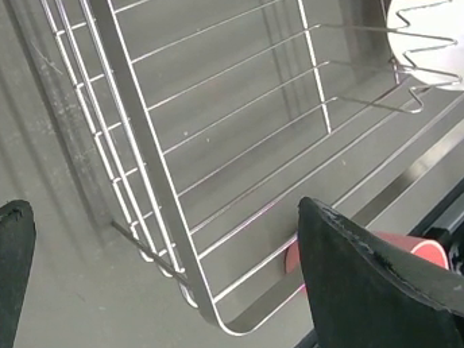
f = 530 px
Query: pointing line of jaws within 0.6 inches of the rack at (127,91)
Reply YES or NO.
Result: NO
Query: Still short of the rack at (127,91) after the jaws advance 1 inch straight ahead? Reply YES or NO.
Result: YES
